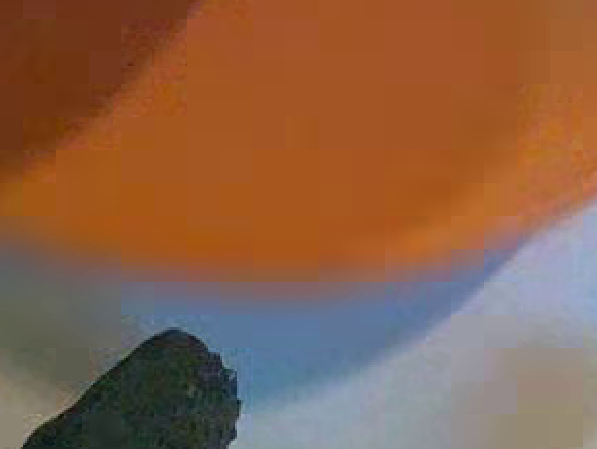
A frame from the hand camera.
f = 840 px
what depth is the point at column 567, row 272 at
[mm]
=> Approx. 135 millimeters.
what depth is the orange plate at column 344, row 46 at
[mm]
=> Approx. 153 millimeters.
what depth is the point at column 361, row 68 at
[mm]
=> Approx. 150 millimeters.
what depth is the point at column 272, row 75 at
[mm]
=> Approx. 152 millimeters.
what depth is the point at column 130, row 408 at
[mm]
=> Approx. 80 millimeters.
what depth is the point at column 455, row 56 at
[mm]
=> Approx. 148 millimeters.
